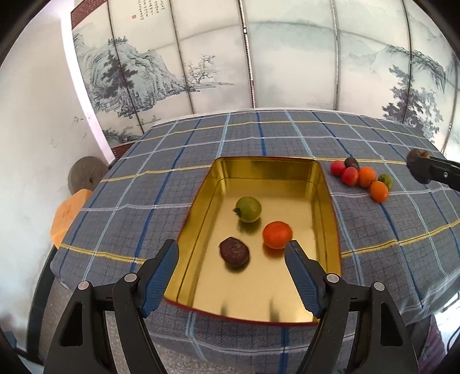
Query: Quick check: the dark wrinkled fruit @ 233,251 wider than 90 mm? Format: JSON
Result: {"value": false}
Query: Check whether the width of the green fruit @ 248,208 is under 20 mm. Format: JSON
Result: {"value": false}
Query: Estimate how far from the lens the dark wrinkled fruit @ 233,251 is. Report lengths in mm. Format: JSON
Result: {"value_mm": 196}
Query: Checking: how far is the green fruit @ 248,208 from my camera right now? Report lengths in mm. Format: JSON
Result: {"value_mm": 233}
